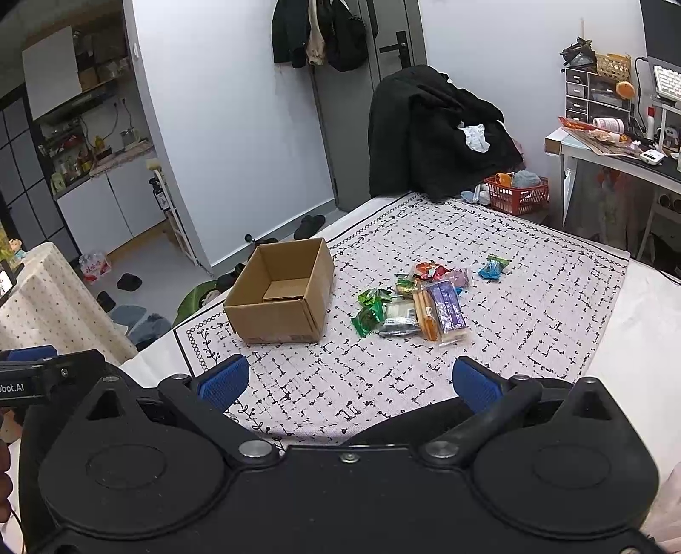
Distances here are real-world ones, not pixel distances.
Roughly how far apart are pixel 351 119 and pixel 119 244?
6.788 ft

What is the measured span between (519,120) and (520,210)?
467 millimetres

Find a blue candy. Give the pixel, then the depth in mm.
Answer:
(493, 269), 561 mm

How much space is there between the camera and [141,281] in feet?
5.644

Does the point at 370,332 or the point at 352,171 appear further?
the point at 352,171

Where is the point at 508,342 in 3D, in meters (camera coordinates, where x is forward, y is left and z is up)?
(0.440, -0.243, -0.096)

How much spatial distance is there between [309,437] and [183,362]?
1.078 ft

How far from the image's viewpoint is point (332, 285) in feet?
2.096

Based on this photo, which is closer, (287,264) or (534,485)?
(534,485)

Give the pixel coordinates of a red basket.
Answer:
(517, 194)

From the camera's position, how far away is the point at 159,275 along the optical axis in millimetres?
1758

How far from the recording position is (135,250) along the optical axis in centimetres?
214.3

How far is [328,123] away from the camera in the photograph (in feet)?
5.585

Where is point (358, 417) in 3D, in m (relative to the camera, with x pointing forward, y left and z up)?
(0.393, -0.011, -0.181)

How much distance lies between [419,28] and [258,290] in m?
1.212

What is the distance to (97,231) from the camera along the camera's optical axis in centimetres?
193.1

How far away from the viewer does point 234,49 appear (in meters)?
1.194

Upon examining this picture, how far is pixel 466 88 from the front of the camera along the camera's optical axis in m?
1.023

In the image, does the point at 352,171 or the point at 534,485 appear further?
the point at 352,171

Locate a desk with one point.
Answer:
(617, 154)
